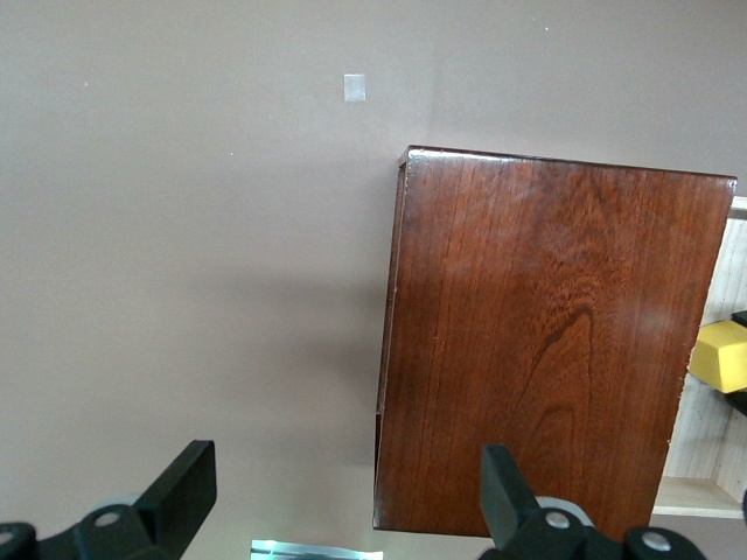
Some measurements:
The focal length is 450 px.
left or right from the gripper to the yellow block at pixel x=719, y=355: Right.
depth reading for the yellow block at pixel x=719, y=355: 42.5 cm.
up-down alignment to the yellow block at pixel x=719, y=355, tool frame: Down 2.7 cm.
